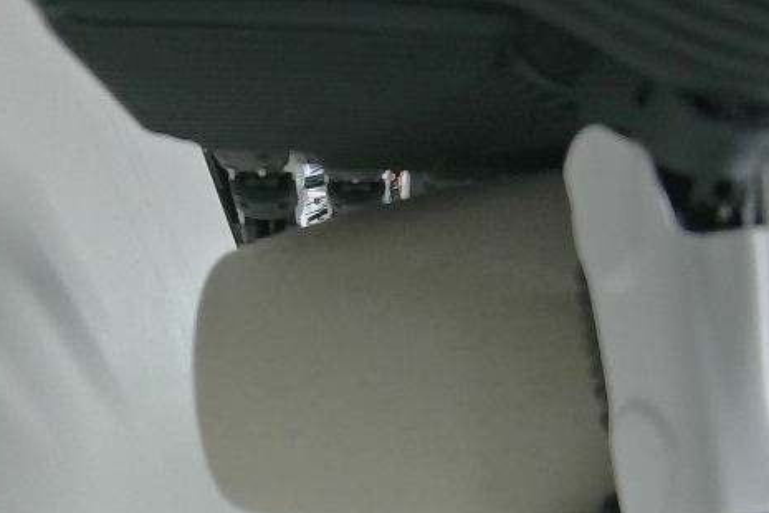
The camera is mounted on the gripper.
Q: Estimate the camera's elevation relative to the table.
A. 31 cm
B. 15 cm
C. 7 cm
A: B
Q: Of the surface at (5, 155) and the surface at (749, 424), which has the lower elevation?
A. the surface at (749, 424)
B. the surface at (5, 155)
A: B
